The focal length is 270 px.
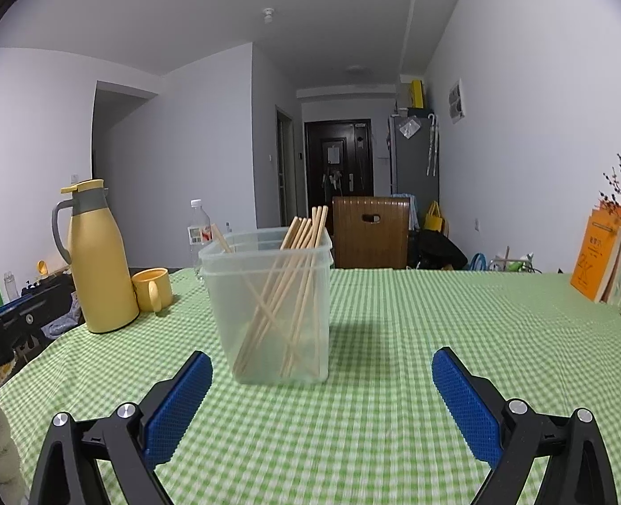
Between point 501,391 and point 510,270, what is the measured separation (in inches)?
40.50

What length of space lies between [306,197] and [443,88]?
3.176 m

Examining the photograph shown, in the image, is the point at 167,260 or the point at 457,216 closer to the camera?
the point at 457,216

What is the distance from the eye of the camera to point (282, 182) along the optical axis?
3.927 metres

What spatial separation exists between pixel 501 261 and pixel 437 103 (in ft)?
7.812

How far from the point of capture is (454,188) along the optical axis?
2.260 m

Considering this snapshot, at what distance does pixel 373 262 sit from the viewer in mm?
1372

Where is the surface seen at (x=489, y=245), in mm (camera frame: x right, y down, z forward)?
(1159, -66, 1519)

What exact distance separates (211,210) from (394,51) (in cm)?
295.1

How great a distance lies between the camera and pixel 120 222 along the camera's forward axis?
130.01 inches

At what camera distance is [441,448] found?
0.642 ft

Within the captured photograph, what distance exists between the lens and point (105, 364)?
0.343m

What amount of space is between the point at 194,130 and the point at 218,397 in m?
3.195

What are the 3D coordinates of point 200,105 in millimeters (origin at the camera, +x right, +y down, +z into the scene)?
(-1277, -1716, 2685)

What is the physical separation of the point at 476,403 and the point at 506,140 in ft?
5.430

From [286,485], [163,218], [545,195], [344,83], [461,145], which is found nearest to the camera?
[286,485]

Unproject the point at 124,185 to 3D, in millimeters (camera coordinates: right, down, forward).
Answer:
(-2618, -991, 3139)

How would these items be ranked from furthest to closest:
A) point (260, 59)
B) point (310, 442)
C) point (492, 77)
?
point (260, 59) → point (492, 77) → point (310, 442)

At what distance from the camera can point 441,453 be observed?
190mm

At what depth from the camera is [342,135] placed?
14.996ft

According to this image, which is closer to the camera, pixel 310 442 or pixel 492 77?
pixel 310 442

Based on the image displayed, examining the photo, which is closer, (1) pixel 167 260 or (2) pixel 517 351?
(2) pixel 517 351

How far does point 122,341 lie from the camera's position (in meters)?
0.416
